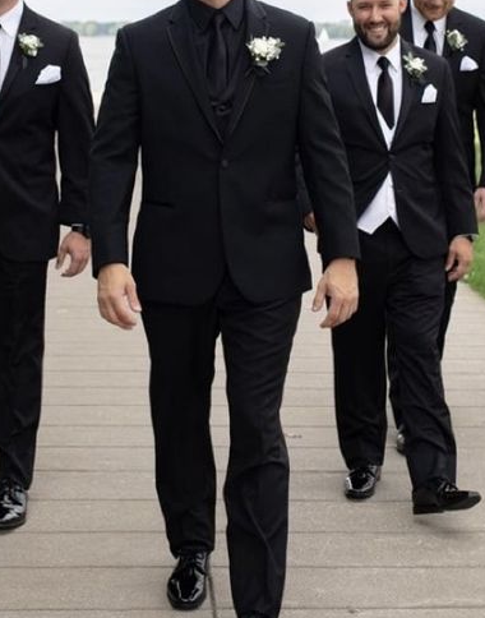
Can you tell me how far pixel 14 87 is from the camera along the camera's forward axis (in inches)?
238

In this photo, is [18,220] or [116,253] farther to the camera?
[18,220]

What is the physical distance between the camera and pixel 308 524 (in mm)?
6144

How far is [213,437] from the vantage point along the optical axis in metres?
7.65

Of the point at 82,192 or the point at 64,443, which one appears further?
the point at 64,443

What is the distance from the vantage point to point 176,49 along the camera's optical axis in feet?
15.4

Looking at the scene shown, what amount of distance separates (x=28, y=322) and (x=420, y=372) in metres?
1.56

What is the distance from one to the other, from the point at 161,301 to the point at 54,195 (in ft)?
4.94

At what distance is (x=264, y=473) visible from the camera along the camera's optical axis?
184 inches

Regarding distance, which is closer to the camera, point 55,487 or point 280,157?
point 280,157

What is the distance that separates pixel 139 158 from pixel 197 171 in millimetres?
844

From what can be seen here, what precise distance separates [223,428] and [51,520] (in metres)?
1.81

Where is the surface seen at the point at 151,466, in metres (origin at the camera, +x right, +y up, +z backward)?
(-0.40, -0.69, -6.95)

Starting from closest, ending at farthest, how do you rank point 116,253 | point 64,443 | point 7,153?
point 116,253 < point 7,153 < point 64,443

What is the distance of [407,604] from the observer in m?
5.17

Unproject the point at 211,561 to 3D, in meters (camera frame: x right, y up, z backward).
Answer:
(-0.11, -0.90, -5.66)

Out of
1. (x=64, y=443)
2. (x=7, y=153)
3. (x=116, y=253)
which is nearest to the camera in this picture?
(x=116, y=253)

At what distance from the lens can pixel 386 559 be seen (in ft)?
18.6

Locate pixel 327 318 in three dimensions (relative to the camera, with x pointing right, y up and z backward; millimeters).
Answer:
(256, -28, -4751)

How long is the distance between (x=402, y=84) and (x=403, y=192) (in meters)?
0.44

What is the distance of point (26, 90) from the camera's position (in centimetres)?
605

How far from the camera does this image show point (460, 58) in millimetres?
7082

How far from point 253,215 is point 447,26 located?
2756mm
